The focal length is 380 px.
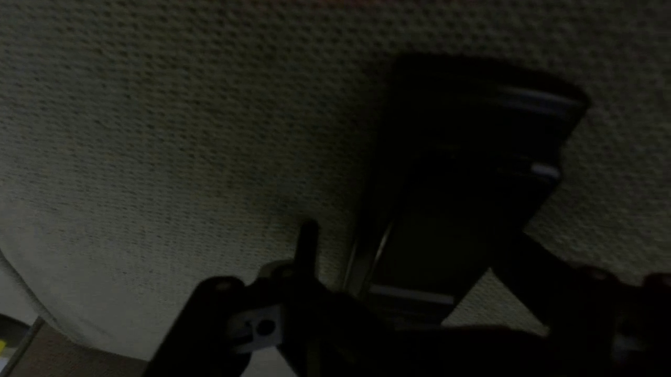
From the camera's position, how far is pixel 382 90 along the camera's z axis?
0.111 m

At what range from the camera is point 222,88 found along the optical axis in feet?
0.383

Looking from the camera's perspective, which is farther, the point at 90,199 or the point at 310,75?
the point at 90,199

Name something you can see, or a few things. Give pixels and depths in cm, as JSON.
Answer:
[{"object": "grey-brown woven-fabric seat cushion", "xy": [157, 157], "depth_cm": 14.2}]

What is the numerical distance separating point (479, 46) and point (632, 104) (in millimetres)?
47

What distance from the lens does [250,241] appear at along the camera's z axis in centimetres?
17.0

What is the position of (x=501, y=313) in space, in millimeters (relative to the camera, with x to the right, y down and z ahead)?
(81, 61, 190)

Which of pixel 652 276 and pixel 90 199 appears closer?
pixel 652 276

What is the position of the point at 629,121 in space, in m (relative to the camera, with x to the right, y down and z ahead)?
(0.083, -0.020, 0.109)

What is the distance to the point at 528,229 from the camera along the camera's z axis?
0.478 feet

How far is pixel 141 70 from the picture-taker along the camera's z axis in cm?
11.7

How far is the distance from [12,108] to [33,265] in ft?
0.464

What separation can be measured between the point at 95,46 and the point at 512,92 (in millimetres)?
117

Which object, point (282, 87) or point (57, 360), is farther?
point (57, 360)

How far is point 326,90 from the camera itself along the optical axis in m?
0.113

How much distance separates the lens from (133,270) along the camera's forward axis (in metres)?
0.206

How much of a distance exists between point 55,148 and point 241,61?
0.297 feet

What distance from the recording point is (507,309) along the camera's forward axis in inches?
7.37
